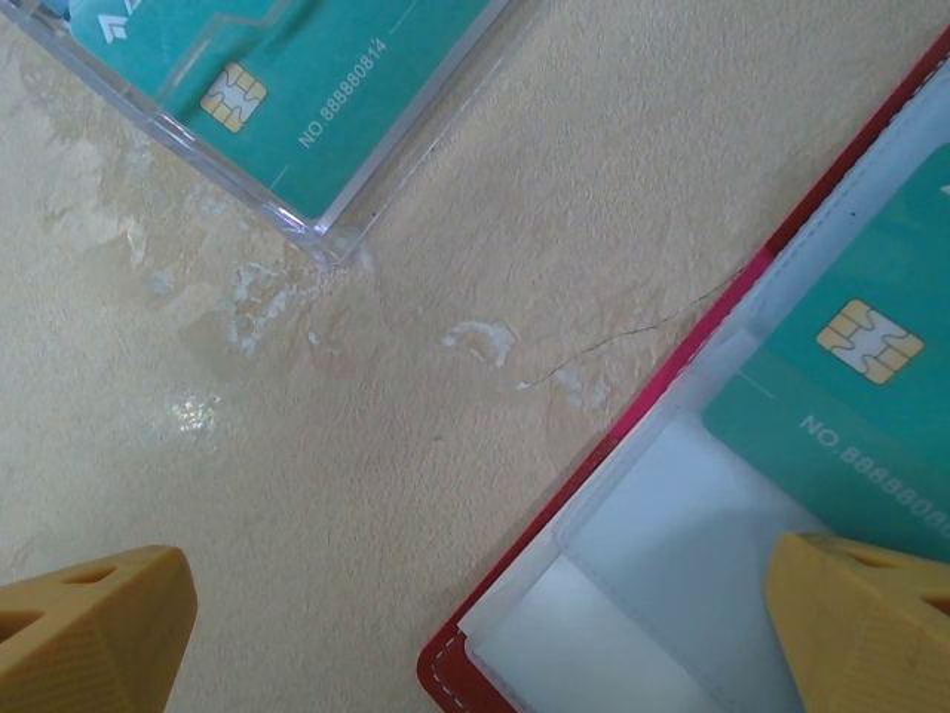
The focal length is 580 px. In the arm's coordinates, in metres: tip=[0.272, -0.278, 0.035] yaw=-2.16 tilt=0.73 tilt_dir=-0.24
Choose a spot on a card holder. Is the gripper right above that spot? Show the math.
Card holder: at (631, 608)
Going straight down, the gripper lands at: (502, 551)
Error right in the image ~ 0.024 m
Error up in the image ~ -0.007 m
Image right, in the arm's axes = (cos(yaw), sin(yaw)) = (cos(-2.16), sin(-2.16)) = (-0.556, -0.831)
Image up, in the arm's axes = (-sin(yaw), cos(yaw)) = (0.831, -0.556)
Move = error right * image right + error up * image up = 0.024 * (-0.556, -0.831) + (-0.007) * (0.831, -0.556) = (-0.019, -0.016) m
Target = tip + move = (0.272, -0.278) + (-0.019, -0.016) = (0.253, -0.294) m
Distance to move = sqrt((-0.019)**2 + (-0.016)**2) = 0.025 m
Lined up (within 0.02 m)? 0.025 >= 0.02, so no
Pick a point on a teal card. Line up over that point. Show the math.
Teal card: at (836, 409)
Going straight down, the gripper lands at: (502, 551)
Error right in the image ~ 0.056 m
Error up in the image ~ 0.024 m
Image right, in the arm's axes = (cos(yaw), sin(yaw)) = (cos(-2.16), sin(-2.16)) = (-0.556, -0.831)
Image up, in the arm's axes = (-sin(yaw), cos(yaw)) = (0.831, -0.556)
Move = error right * image right + error up * image up = 0.056 * (-0.556, -0.831) + 0.024 * (0.831, -0.556) = (-0.011, -0.060) m
Target = tip + move = (0.272, -0.278) + (-0.011, -0.060) = (0.261, -0.338) m
Distance to move = sqrt((-0.011)**2 + (-0.060)**2) = 0.061 m
Lined up before moving (within 0.02 m)? 0.061 >= 0.02, so no
